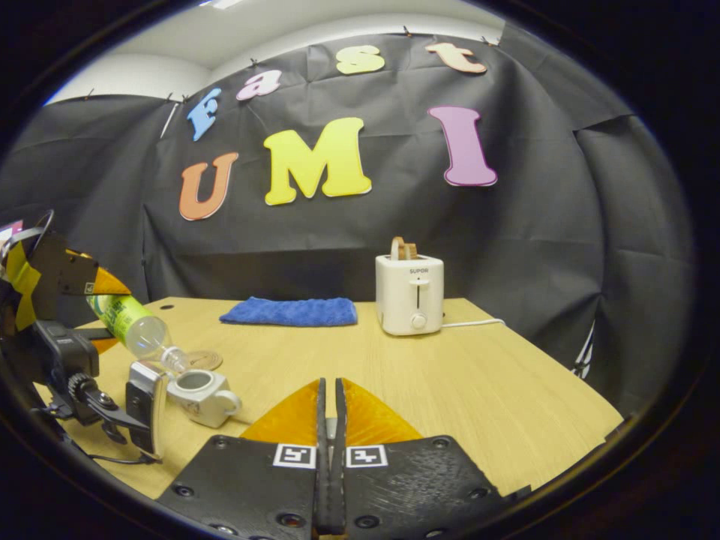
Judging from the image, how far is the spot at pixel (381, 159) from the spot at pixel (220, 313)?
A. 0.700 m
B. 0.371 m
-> A
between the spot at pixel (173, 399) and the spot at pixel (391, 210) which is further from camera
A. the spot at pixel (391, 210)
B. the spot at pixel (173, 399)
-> A
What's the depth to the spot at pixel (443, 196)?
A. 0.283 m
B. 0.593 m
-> B
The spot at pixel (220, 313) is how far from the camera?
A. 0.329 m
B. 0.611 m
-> B
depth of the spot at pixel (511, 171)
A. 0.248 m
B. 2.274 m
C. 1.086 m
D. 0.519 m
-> D
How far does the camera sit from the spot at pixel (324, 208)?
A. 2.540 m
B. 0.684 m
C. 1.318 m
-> B
